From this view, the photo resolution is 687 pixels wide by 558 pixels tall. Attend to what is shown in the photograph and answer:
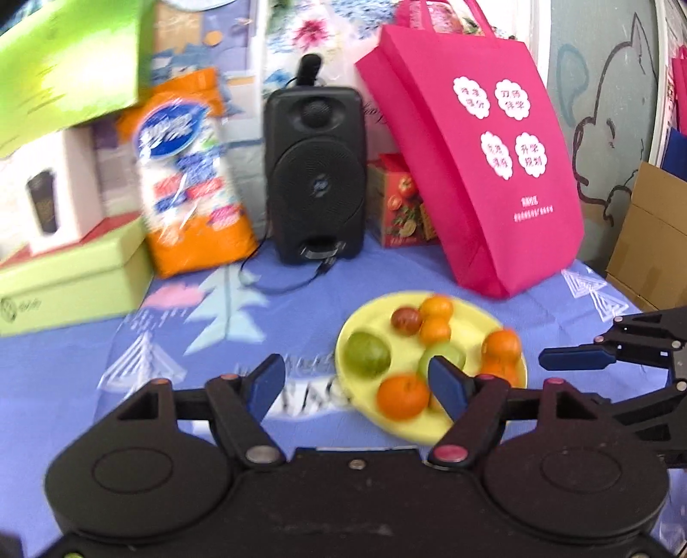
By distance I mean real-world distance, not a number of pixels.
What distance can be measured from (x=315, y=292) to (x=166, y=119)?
292 millimetres

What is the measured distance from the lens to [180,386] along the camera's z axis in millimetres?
246

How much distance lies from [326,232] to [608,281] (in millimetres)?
1080

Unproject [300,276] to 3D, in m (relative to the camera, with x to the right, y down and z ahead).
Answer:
(-0.068, -0.009, 0.401)

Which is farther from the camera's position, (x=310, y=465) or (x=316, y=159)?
(x=316, y=159)

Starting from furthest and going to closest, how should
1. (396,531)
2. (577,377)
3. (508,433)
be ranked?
(577,377) → (508,433) → (396,531)

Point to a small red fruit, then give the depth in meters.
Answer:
(405, 320), 0.312 meters

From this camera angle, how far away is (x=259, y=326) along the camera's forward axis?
32.1cm

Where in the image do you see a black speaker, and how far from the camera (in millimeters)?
[315,171], 363 millimeters

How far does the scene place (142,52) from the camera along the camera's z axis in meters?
0.248

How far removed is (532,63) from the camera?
408 mm

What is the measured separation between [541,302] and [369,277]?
235 mm

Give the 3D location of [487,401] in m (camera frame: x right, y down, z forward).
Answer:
(0.038, 0.034, 0.082)

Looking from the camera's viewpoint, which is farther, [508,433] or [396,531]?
[508,433]

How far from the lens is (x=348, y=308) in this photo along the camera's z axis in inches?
13.92

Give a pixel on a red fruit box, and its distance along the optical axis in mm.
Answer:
[401,201], 433 mm

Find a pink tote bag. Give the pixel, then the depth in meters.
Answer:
(472,155), 0.360 meters

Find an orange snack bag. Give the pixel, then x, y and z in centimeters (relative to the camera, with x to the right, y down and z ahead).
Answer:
[188,171], at (-21.1, -14.3, 34.9)

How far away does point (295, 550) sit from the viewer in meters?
0.036

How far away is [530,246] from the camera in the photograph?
0.395 metres

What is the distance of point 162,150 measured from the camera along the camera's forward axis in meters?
0.321

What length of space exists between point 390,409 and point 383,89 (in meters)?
0.401

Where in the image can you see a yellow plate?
(365, 326)
